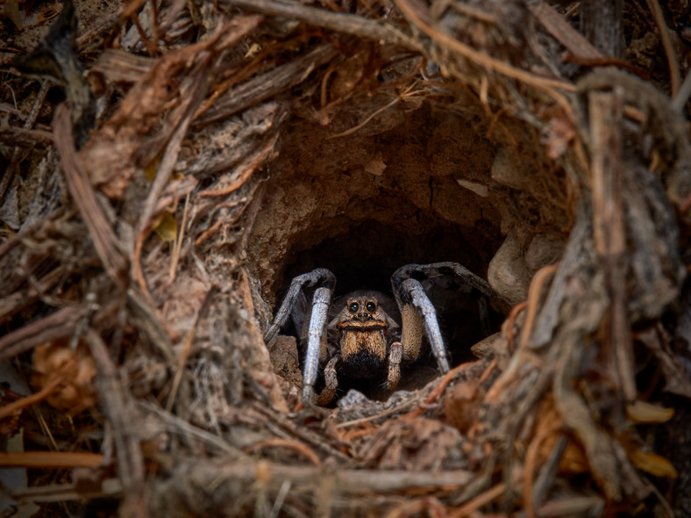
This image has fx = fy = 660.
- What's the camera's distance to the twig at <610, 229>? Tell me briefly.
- Around 3.0 inches.
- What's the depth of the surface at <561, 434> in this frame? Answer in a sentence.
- The depth is 3.0 inches.
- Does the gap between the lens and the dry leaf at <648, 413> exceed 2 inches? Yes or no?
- yes
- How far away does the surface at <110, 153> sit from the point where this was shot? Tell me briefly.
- Maybe 3.3 inches.
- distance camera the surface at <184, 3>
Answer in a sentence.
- I'd say 3.7 inches.
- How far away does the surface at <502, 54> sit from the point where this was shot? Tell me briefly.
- Estimated at 3.3 inches.
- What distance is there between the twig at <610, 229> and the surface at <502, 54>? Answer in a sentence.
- It comes to 1.0 inches.
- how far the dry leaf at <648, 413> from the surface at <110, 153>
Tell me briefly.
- roughly 2.9 inches
